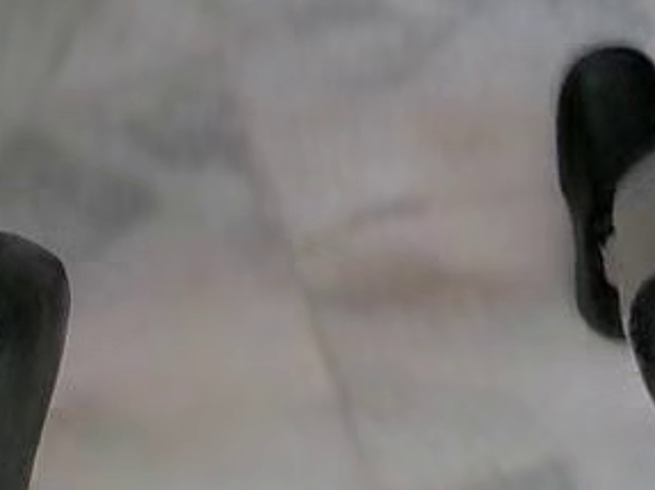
The surface at (548, 308) — depth?
63.3 cm.

Depth estimate for the surface at (309, 445), please.
67.0 cm.

What depth would a depth sensor at the camera report for the surface at (252, 283)?
65.5 cm.

Work out how far the surface at (1, 479) is from the camera's viewpoint.
8.1 cm.

Distance of the surface at (364, 472) from the lens?
66.8 cm.

Let me know the depth of the surface at (213, 197).
64.9 cm.

